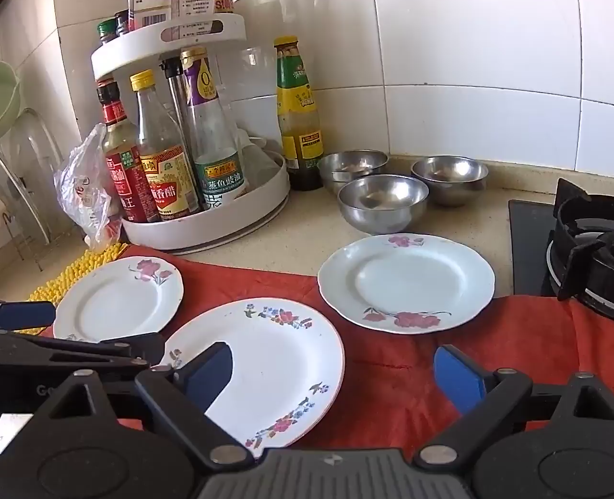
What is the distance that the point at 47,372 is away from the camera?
9.8 cm

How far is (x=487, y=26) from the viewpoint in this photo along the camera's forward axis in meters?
0.41

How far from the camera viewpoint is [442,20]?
441 mm

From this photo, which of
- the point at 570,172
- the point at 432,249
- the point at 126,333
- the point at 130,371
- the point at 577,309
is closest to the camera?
the point at 130,371

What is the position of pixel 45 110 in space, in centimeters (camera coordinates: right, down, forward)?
(-49.3, -26.4, 50.3)

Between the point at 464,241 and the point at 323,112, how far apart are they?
1.143ft

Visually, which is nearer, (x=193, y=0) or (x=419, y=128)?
(x=193, y=0)

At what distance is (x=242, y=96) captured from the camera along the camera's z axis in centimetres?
66.1

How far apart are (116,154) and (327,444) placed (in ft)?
1.43

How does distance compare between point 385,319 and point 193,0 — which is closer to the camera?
point 385,319

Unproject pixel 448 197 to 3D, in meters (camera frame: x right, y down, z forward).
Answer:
(0.192, -0.072, 0.459)

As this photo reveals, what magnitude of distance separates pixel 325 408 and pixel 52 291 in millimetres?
457

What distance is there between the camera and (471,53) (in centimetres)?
44.9

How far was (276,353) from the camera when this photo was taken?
299 mm

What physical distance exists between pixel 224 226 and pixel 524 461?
47.1cm

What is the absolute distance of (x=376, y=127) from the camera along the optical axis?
23.10 inches

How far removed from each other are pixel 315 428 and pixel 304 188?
44.7 centimetres

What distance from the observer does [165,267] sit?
431mm

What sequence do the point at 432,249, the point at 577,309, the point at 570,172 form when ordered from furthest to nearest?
the point at 570,172
the point at 432,249
the point at 577,309

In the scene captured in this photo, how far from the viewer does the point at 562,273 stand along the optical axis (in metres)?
0.30

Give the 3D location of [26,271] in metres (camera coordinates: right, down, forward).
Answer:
(-0.587, 0.037, 0.577)

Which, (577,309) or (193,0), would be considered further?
(193,0)

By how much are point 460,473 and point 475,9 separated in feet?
1.91
